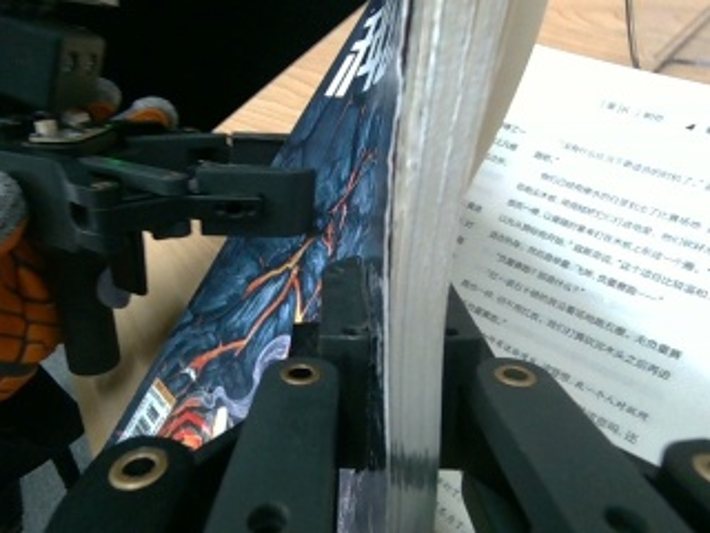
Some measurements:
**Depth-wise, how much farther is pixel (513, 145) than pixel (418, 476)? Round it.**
17 cm

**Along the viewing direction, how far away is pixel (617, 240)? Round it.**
19 cm

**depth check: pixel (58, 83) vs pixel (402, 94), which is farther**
pixel (58, 83)

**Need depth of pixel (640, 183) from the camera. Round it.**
20 cm

